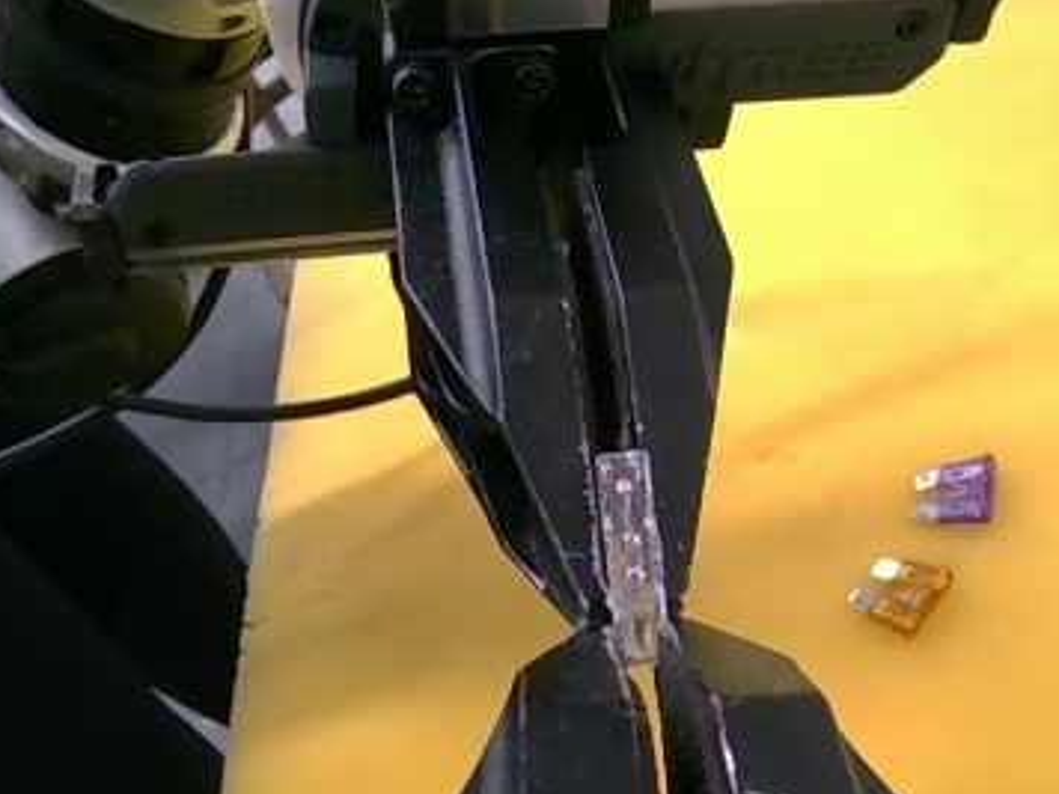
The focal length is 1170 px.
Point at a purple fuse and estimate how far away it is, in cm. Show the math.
Position in the image: (962, 492)
Endpoints: (917, 489), (995, 489)
Size in pixels = 995 - 917 = 78 px
Actual size ≈ 1.7 cm
Depth = focal length · actual size / size in pixels = 1170 · 1.7 / 78 = 25.5 cm
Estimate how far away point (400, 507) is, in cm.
36.4
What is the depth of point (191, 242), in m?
0.17
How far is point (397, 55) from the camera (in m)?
0.13
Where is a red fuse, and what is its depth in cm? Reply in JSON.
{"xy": [908, 587], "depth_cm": 25.7}
